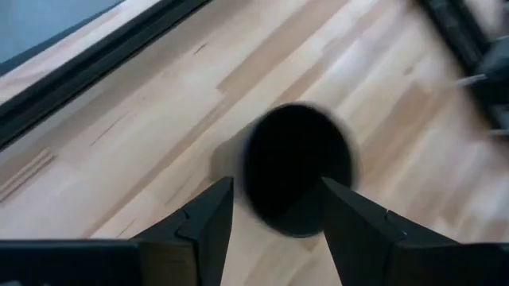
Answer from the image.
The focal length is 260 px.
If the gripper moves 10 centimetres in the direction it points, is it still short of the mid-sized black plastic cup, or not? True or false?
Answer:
False
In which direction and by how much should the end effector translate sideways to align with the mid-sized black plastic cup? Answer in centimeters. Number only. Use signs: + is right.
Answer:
3.0
